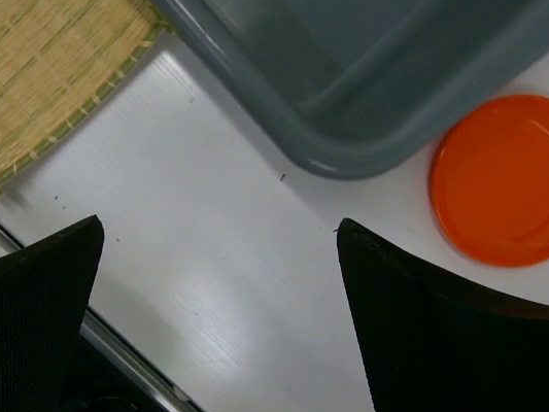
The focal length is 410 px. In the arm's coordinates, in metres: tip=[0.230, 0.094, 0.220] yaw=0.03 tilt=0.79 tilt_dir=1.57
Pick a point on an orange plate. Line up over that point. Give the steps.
Orange plate: pixel (499, 182)
Going straight down, the gripper lands at: (222, 176)
Offset right in the picture ≈ 0.250 m
Offset up in the picture ≈ -0.005 m
Picture right, in the arm's axes = (cos(yaw), sin(yaw)) = (cos(0.03), sin(0.03)) = (1.000, 0.030)
Picture up, in the arm's axes = (-sin(yaw), cos(yaw)) = (-0.030, 1.000)
Move = offset right × picture right + offset up × picture up = 0.250 × (1.000, 0.030) + (-0.005) × (-0.030, 1.000) = (0.250, 0.002) m
Target = tip + move = (0.230, 0.094) + (0.250, 0.002) = (0.480, 0.096) m
Length of the move = √(0.250² + 0.002²) = 0.250 m
Lined up before the move (within 0.02 m)? 0.250 ≥ 0.02, so no
